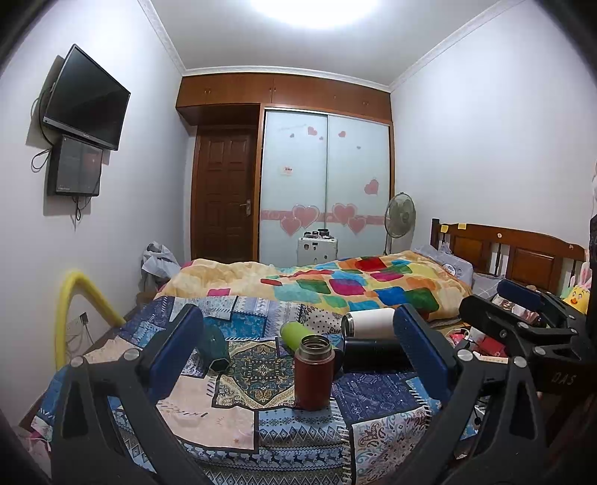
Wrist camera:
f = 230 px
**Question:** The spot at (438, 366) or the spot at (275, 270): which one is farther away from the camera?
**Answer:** I'd go with the spot at (275, 270).

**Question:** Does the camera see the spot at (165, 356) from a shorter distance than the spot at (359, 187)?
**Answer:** yes

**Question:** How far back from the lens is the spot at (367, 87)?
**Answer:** About 2.26 metres from the camera.

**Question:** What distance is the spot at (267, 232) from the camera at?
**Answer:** 2.37 metres.

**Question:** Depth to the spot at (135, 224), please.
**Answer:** The spot at (135, 224) sits about 1.52 metres away.

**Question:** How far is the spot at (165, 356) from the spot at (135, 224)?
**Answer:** Straight line: 1.94 metres.

